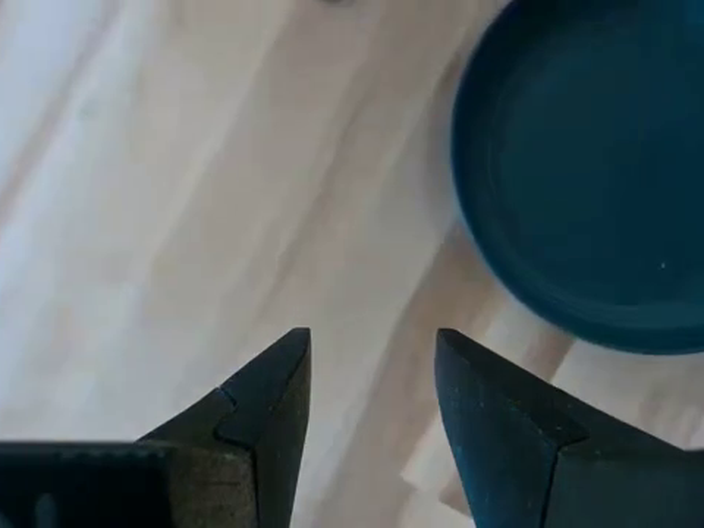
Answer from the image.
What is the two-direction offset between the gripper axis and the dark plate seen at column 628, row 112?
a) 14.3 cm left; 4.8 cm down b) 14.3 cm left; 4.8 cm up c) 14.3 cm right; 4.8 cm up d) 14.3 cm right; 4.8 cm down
c) 14.3 cm right; 4.8 cm up
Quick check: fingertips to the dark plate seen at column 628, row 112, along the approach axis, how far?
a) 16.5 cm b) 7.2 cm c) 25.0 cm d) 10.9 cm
a) 16.5 cm
